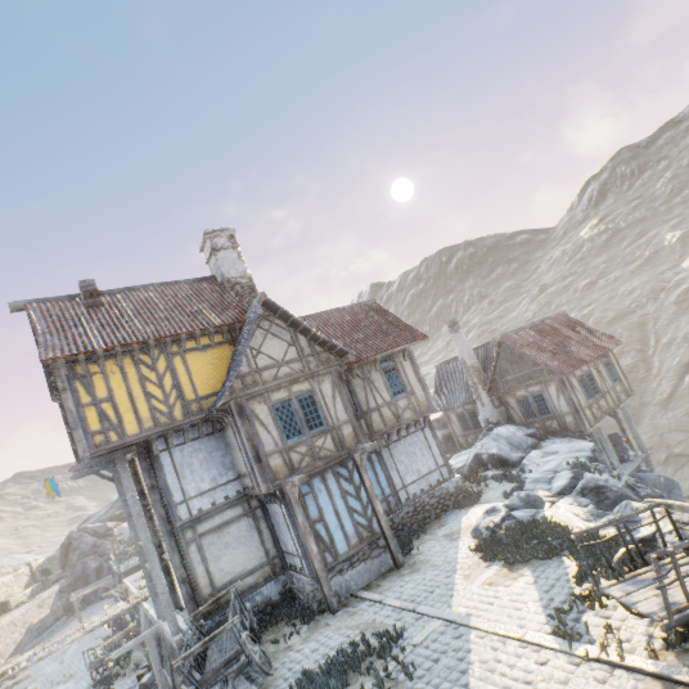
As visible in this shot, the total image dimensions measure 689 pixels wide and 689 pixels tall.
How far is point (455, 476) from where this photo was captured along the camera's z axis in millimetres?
17772

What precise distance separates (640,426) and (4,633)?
2295 inches

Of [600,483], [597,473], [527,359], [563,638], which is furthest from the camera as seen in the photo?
[527,359]

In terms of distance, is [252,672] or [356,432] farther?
[356,432]

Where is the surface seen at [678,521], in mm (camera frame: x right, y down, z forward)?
(7575, 4053, 9406)

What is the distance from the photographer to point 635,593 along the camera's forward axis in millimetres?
6561

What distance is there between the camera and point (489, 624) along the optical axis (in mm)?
8537

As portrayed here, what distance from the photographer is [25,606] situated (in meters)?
35.5

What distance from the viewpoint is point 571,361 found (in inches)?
857

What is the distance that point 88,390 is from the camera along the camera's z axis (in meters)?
12.3

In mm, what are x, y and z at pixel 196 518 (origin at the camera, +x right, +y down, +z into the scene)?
(-4860, 5720, 13076)

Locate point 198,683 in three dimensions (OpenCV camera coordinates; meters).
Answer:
(-3.60, 8.37, 9.71)

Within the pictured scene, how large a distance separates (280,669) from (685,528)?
1000cm

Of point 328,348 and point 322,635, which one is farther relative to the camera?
point 328,348

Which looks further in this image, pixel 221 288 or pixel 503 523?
pixel 221 288

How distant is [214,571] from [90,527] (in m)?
47.1

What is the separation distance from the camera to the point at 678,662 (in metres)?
6.09

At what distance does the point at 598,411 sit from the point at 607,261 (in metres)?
68.4

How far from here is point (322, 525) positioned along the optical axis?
12.9 metres

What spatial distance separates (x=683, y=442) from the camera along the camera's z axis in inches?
1339

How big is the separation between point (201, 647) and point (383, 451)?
9.12 meters

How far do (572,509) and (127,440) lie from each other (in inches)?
523

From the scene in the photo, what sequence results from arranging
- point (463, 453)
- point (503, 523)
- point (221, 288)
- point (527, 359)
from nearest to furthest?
point (503, 523) < point (221, 288) < point (527, 359) < point (463, 453)
